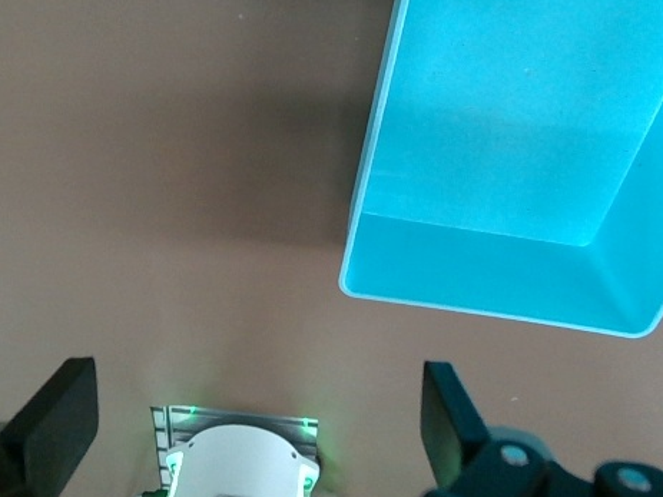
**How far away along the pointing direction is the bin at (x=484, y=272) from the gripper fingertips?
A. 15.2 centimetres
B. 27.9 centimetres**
B.

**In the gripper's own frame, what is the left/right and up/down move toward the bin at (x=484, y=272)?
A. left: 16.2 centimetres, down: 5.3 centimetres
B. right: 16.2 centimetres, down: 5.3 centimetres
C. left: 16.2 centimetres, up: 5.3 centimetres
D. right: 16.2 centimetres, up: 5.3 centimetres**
B.

